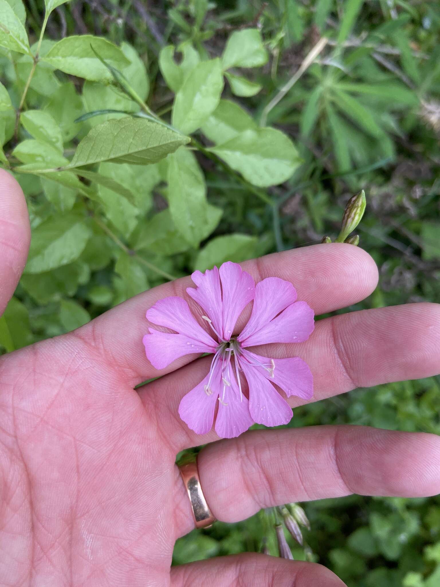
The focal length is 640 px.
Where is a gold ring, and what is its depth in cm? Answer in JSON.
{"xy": [195, 491], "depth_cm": 17.7}
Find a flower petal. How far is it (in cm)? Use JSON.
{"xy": [235, 294], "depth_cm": 17.1}
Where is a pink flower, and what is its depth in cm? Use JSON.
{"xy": [235, 350], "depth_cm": 17.9}
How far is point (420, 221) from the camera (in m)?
0.246
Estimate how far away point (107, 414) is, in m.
0.166
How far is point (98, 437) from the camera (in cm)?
16.5
